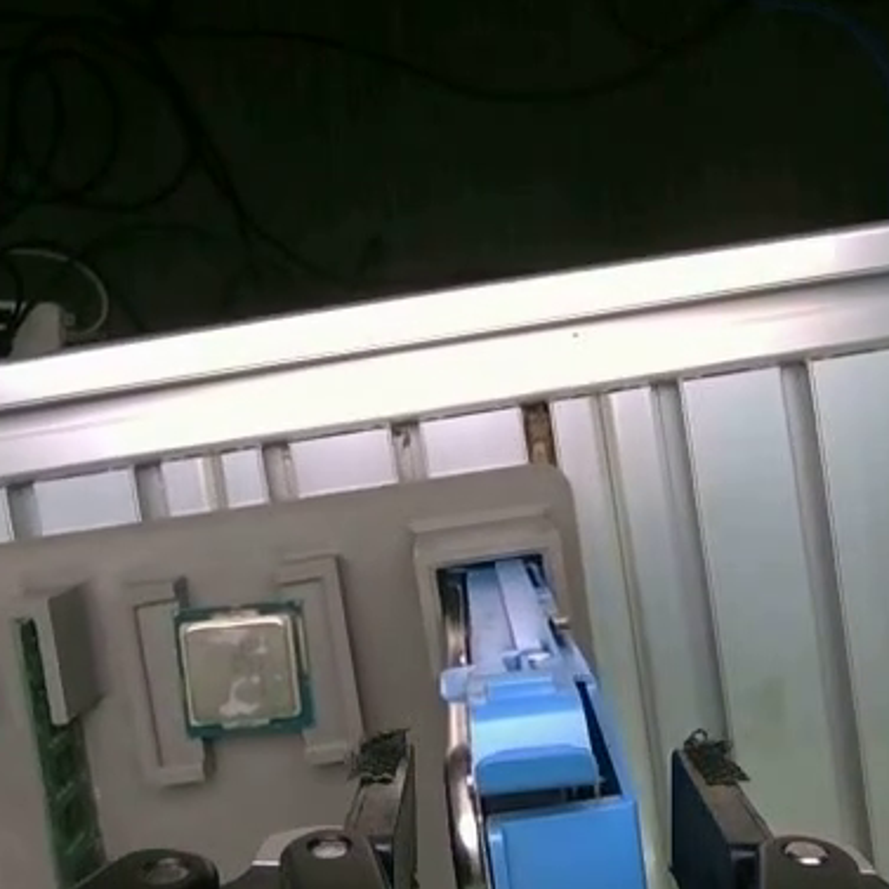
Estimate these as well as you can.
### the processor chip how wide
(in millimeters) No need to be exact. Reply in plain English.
The width of the processor chip is 35 mm.

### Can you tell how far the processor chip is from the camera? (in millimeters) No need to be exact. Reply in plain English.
From the lens, the processor chip is about 265 mm away.

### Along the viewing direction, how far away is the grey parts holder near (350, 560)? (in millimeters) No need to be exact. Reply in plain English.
The grey parts holder near (350, 560) is at a depth of 276 mm.

